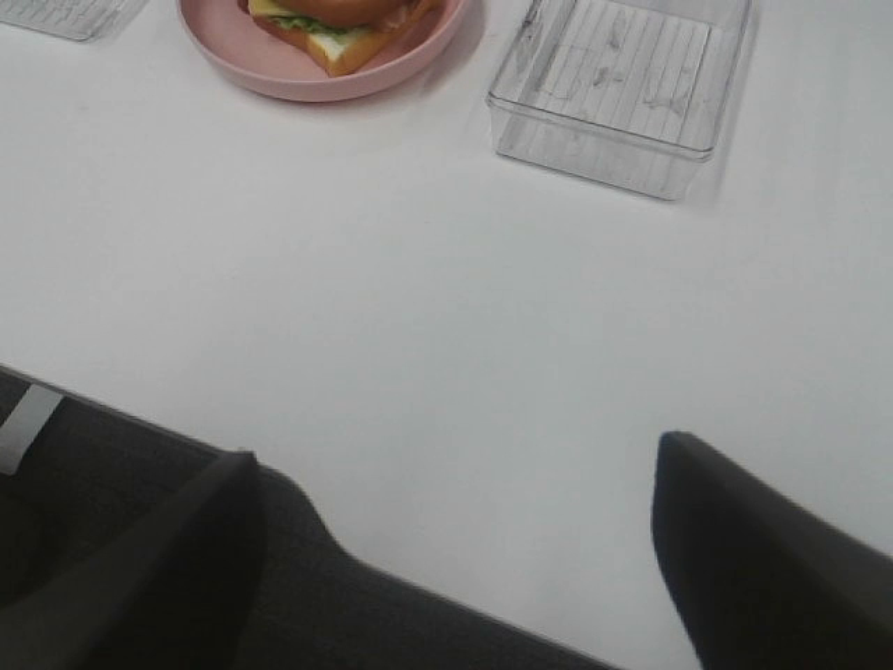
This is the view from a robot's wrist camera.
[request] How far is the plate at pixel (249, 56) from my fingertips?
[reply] 0.441 m
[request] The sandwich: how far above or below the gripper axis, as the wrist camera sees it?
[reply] 0.077 m up
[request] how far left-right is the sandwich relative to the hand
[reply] 0.061 m to the left
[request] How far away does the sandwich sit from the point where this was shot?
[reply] 0.466 m
